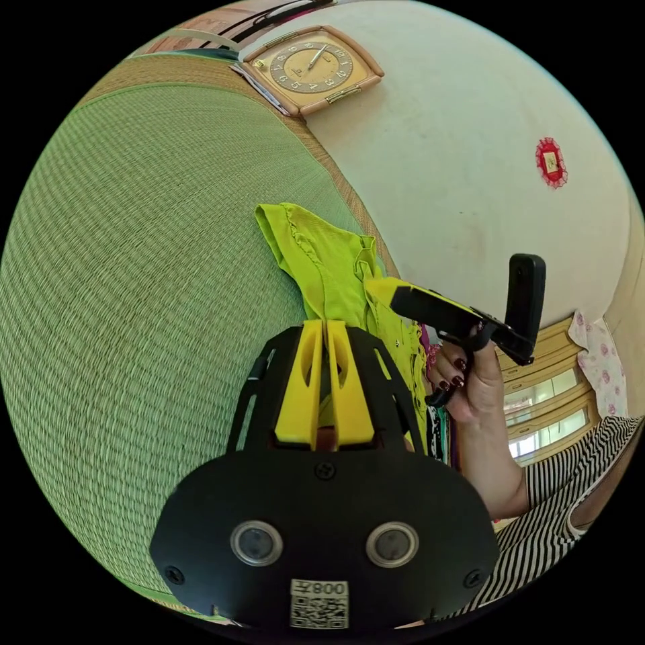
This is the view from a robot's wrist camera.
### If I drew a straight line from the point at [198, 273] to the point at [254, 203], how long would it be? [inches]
roughly 5.6 in

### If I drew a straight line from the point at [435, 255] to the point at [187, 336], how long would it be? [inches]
roughly 48.8 in

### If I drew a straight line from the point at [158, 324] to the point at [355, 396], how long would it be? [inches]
roughly 5.2 in

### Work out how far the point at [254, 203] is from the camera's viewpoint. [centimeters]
Estimated at 20.9 cm.

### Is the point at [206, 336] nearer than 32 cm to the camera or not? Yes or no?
yes

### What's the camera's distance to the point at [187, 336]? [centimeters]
It's 11.7 cm away.

